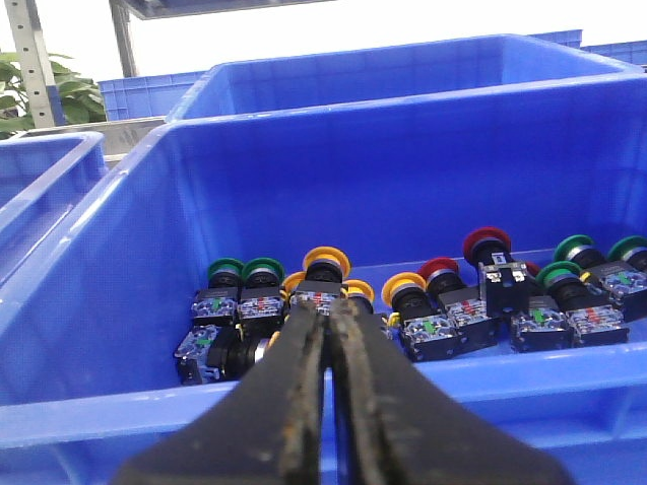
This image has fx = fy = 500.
1. What's the z-distance of the spot at (390, 188) from the camera?
0.438 m
2. Quick sanity check: the spot at (603, 178) more than 0.9 m out from the camera? Yes or no?
no
3. What's the depth of the spot at (316, 68) in this frame?
0.682 m
